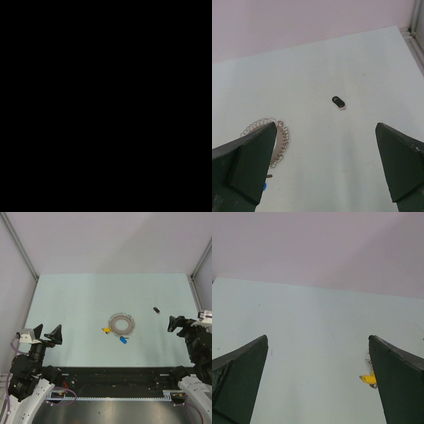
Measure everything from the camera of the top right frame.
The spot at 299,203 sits 15.4 inches from the camera.
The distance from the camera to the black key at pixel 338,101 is 20.2 inches.
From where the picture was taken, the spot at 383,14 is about 24.8 inches away.
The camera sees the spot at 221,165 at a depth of 3.0 inches.
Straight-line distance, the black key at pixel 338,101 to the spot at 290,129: 6.4 inches.
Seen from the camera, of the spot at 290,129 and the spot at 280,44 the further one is the spot at 280,44.
